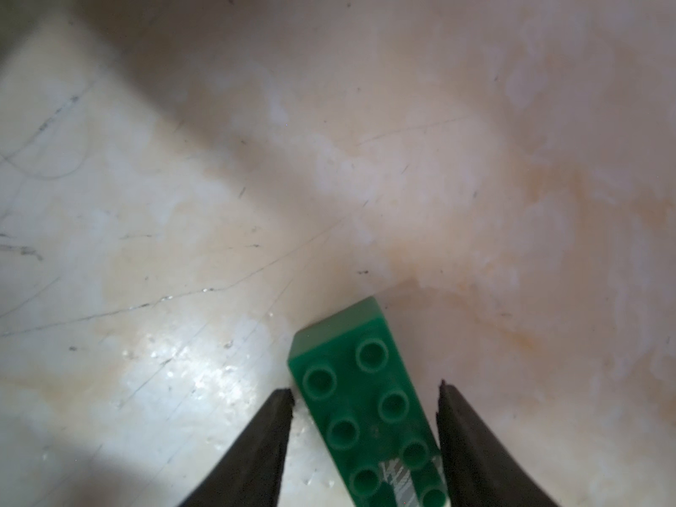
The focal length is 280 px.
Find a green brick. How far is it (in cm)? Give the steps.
Pixel: (348, 370)
Edge pixels: (322, 436), (417, 396)
Size in the image = √((417 − 322)² + (436 − 396)²) = 103 px
Physical size ≈ 2.9 cm
Distance from the camera = focal length × physical size / size in the image = 280 × 2.9 / 103 = 7.9 cm
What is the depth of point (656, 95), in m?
0.113
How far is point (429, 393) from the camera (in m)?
0.114
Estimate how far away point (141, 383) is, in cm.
10.0
